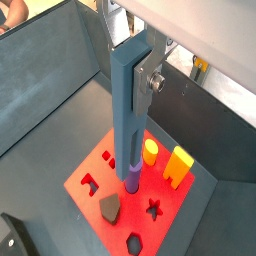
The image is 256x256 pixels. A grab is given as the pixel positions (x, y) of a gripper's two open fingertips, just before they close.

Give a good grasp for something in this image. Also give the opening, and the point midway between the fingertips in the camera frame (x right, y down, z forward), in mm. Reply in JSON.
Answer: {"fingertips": [[164, 150], [193, 178]], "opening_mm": 70, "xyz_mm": [112, 57, 325]}

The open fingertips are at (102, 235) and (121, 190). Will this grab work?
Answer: No

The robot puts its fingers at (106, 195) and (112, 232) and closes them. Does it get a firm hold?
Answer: Yes

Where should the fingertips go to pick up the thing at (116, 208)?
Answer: [[103, 225], [120, 196]]

